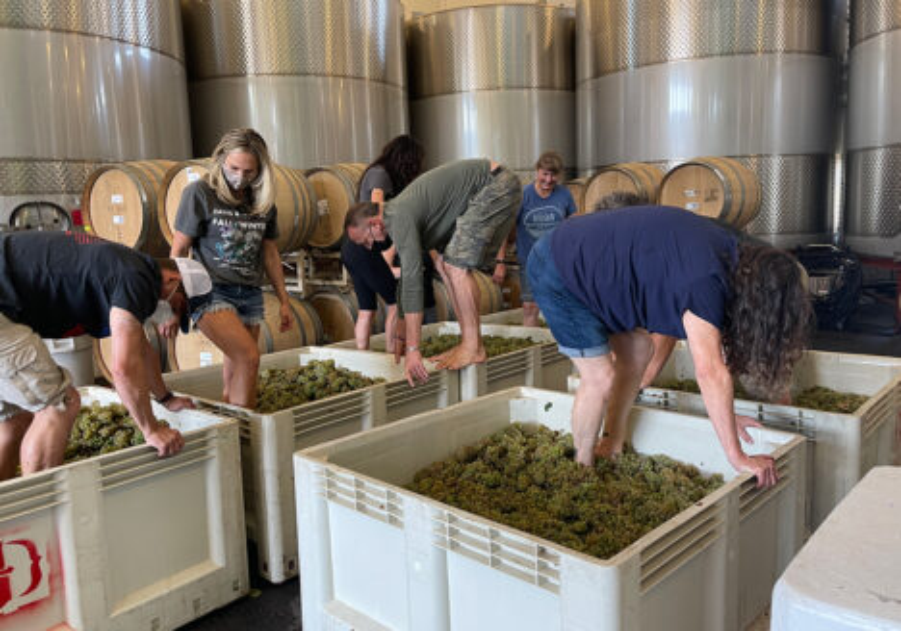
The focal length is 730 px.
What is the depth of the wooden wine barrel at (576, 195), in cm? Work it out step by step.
Opposite edges: (577, 178), (578, 213)
Actual size ≈ 34.5 cm
Size in the image = √((578 - 577)² + (213 - 178)²) = 35 px
Distance from the camera = focal length × actual size / size in the image = 730 × 34.5 / 35 = 719.6 cm
